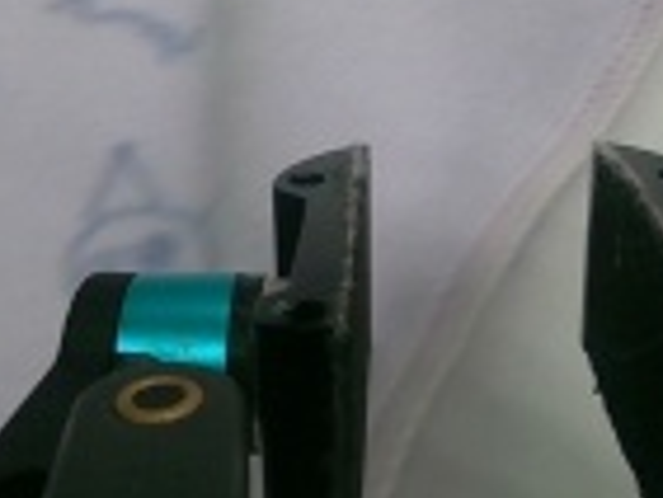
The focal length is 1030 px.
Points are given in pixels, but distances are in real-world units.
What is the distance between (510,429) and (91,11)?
0.314 ft

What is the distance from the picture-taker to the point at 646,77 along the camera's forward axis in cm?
14.7

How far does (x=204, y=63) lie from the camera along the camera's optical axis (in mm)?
159

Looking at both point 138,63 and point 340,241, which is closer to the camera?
point 340,241

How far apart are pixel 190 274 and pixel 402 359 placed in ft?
0.170

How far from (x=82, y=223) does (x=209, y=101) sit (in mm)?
26

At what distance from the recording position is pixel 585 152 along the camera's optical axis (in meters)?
0.142

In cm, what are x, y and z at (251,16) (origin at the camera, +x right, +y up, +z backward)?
(-1.3, 3.7, -16.2)

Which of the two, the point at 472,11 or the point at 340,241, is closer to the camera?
the point at 340,241

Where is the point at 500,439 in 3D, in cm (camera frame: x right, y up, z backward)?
(2.1, -2.3, -12.5)

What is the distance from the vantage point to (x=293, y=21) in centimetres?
16.1

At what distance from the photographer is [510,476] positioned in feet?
0.402

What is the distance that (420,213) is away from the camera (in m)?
0.141

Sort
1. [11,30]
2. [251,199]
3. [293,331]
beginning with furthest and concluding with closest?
[11,30], [251,199], [293,331]

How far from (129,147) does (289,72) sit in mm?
27

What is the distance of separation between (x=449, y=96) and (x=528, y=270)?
0.031 m

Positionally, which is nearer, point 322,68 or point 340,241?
point 340,241

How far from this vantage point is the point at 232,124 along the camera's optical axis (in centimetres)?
15.2

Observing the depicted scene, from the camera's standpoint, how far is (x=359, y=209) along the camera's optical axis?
0.301 ft

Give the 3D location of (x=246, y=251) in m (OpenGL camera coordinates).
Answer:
(-0.011, 0.000, -0.139)

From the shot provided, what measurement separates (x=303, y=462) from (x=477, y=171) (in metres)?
0.075

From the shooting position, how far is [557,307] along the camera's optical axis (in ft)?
0.433

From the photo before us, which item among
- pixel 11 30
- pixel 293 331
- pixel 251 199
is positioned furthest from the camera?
pixel 11 30
